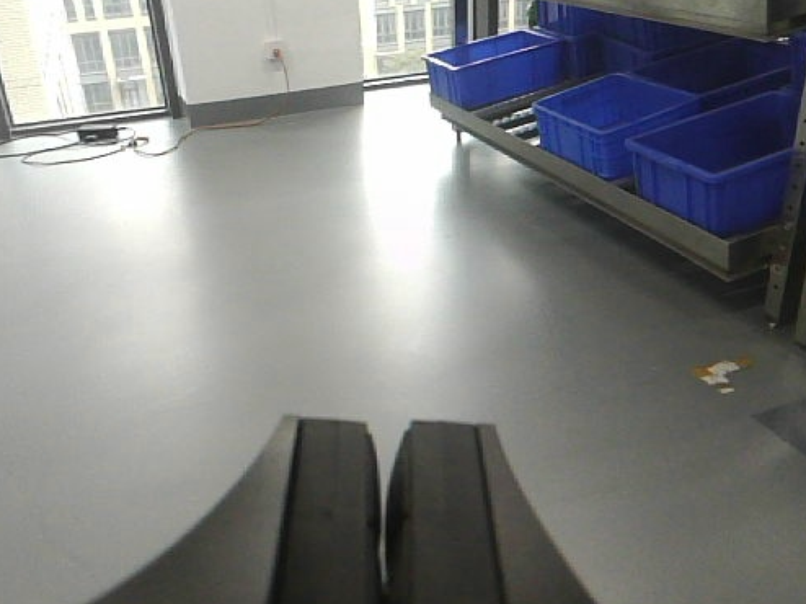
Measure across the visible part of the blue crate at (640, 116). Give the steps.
Physical size ≈ 43.2 cm
Edges: (548, 150), (693, 97)
Size in the image = √((693 - 548)² + (150 - 97)²) = 154 px
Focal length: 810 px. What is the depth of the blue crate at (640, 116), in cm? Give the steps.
Depth = focal length · physical size / size in the image = 810 · 43.2 / 154 = 227.2 cm
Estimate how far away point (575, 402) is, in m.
1.682
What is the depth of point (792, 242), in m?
1.771
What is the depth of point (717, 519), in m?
1.351
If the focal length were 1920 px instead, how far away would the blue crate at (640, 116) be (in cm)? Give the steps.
Depth = focal length · physical size / size in the image = 1920 · 43.2 / 154 = 538.6 cm
